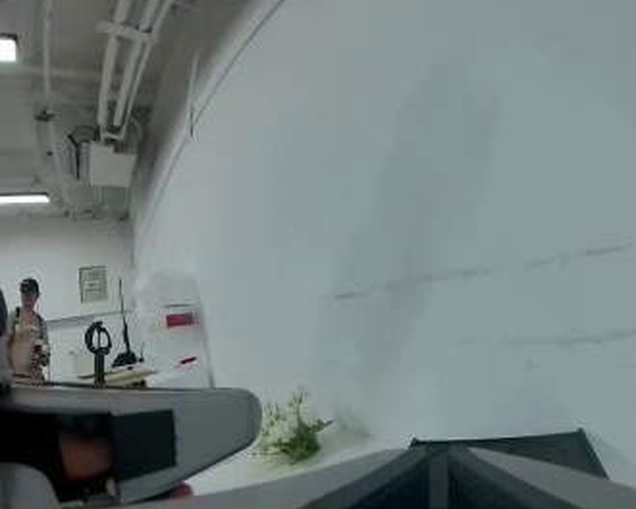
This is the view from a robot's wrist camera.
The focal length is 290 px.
Q: Estimate the true distance between point (369, 195) and point (550, 346).
A: 15.3 in
Q: Estimate the distance from the camera to point (550, 346).
A: 10.2 in
Q: What depth would a depth sensor at the camera report for point (303, 137)?
A: 28.3 in
Q: Depth reading at point (459, 355)?
A: 14.3 in
